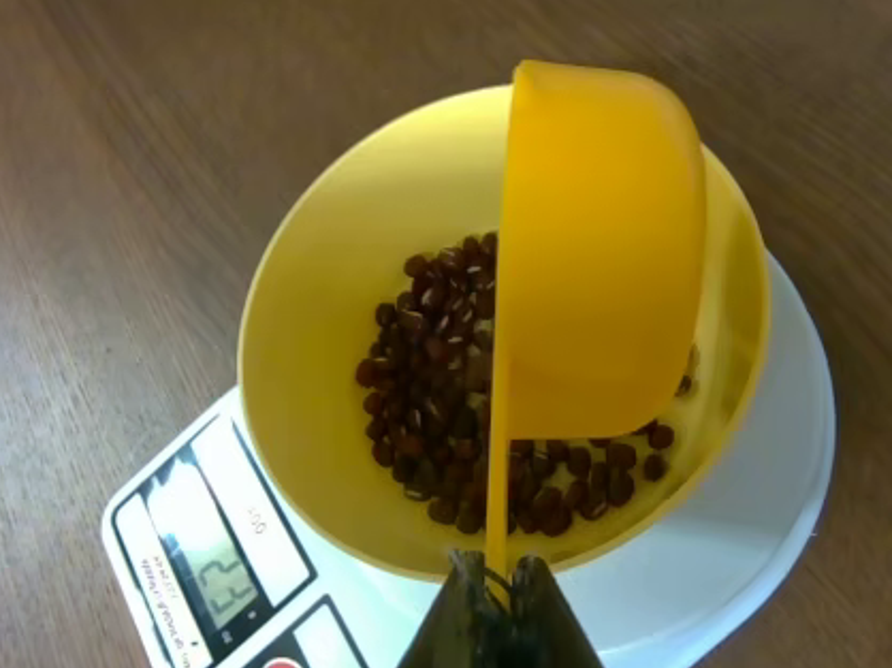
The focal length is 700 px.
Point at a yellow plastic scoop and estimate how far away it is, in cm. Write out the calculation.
Pixel: (604, 195)
Edges: (497, 316), (691, 326)
Size in the image = sqrt((691 - 497)**2 + (326 - 316)**2) = 194 px
Real size ~ 3.1 cm
Distance = focal length * real size / size in the image = 700 * 3.1 / 194 = 11.2 cm
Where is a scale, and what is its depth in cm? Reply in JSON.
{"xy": [276, 624], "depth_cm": 20.0}
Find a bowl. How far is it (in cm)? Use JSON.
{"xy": [404, 195], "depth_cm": 19.1}
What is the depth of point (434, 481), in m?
0.177
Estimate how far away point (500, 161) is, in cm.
18.8
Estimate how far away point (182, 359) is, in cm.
27.2
